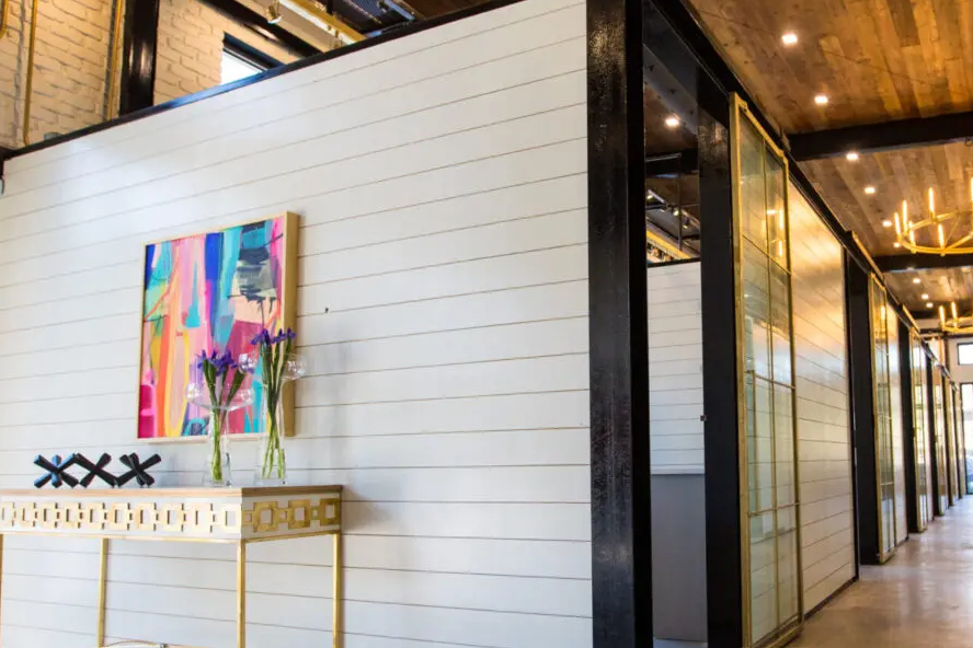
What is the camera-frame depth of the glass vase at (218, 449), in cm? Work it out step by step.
Edges: (215, 414), (217, 485)
Physical size across the line of sight: about 32.5 cm
Size in pixels = sqrt((217 - 215)^2 + (485 - 414)^2) = 71 px
Focal length: about 860 px
Distance from the camera = focal length * physical size / size in pixels = 860 * 32.5 / 71 = 393.7 cm
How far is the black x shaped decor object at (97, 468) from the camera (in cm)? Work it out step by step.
Edges: (72, 456), (116, 485)
Physical size across the line of sight: about 25.4 cm
Size in pixels = sqrt((116 - 72)^2 + (485 - 456)^2) = 53 px
Distance from the camera = focal length * physical size / size in pixels = 860 * 25.4 / 53 = 412.2 cm
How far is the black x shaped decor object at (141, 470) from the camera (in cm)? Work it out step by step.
Edges: (119, 460), (161, 460)
Physical size across the line of sight: about 20.2 cm
Size in pixels = 161 - 119 = 42 px
Distance from the camera = focal length * physical size / size in pixels = 860 * 20.2 / 42 = 413.6 cm
